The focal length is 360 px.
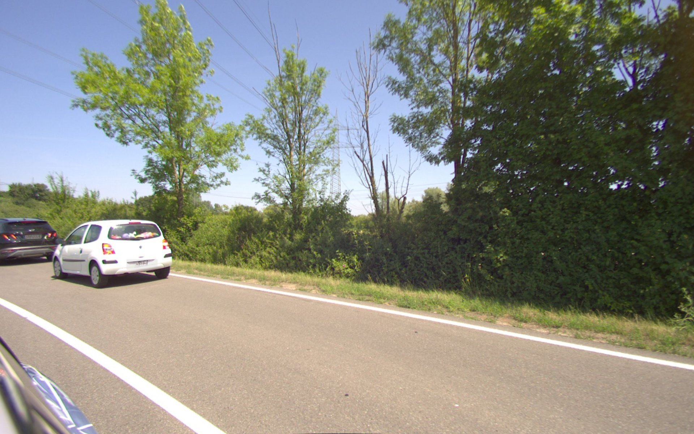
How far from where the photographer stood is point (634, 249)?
554 cm

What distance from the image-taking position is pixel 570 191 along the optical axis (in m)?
6.54

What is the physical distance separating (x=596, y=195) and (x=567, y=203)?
0.54 m

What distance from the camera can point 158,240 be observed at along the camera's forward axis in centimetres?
884

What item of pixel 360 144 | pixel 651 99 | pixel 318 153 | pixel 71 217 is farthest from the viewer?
pixel 71 217

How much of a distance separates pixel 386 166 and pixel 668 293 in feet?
21.3

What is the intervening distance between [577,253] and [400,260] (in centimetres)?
355

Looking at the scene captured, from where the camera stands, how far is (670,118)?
5376mm

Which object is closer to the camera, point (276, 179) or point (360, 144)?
point (360, 144)

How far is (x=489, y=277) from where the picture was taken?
661 centimetres

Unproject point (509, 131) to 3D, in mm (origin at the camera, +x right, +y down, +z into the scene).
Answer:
(3264, -1589, 7000)

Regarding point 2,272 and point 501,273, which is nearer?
point 501,273

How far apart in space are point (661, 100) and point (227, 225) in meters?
13.9

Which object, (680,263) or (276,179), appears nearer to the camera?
(680,263)

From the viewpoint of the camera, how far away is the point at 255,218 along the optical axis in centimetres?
1410

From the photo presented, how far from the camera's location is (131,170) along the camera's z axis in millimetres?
15216

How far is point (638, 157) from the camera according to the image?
225 inches

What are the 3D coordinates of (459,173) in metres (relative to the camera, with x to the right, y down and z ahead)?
(2.55, -0.88, 7.79)

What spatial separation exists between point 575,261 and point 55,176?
27003mm

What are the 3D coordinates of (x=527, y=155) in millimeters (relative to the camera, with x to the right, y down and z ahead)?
(3452, -1087, 6688)

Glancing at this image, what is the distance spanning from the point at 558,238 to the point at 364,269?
14.2 feet

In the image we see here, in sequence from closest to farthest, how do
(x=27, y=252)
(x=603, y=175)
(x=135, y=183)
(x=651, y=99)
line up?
(x=651, y=99) → (x=603, y=175) → (x=27, y=252) → (x=135, y=183)

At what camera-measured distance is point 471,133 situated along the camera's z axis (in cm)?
725
